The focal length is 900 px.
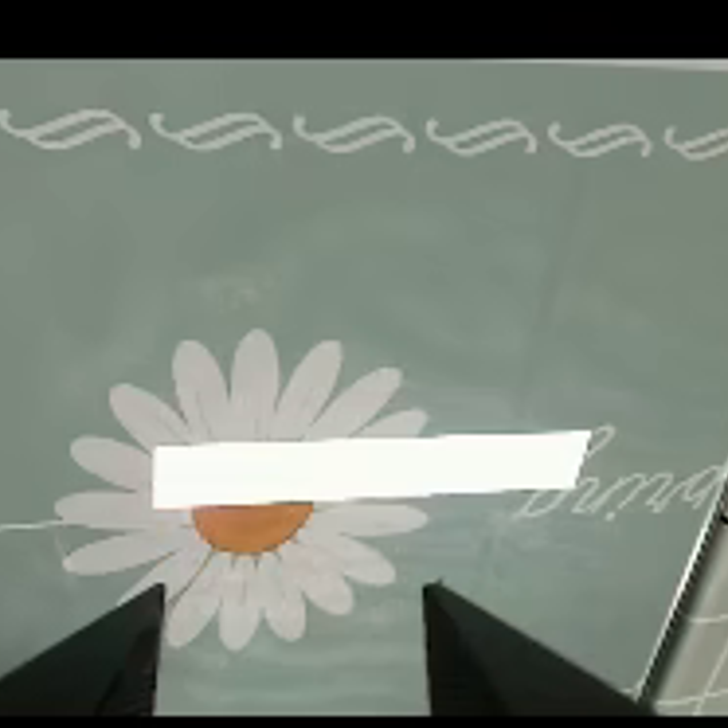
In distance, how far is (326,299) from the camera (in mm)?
258

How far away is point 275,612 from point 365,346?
10.6 cm

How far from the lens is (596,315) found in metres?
0.29

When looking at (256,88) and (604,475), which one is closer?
(256,88)

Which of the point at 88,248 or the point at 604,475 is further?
the point at 604,475

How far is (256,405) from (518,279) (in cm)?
8.7

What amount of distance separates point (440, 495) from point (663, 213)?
112mm

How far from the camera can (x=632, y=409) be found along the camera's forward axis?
315mm

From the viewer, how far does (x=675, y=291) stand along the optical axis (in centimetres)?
29.7

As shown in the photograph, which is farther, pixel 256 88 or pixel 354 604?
pixel 354 604

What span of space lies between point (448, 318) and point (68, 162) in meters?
0.12

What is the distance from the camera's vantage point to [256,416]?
10.57 inches

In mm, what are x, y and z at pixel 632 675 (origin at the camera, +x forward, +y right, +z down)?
(395, 117, 136)

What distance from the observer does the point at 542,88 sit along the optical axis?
0.25 metres

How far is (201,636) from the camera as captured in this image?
12.04 inches

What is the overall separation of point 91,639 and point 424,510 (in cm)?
17.0

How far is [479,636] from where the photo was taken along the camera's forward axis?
0.533 feet

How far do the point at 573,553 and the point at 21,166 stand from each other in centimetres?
23.8

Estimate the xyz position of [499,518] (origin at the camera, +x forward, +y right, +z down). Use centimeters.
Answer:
(32.1, 4.8, 5.5)

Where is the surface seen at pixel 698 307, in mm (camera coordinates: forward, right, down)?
(303, 107, -18)

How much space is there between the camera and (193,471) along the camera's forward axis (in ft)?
0.89
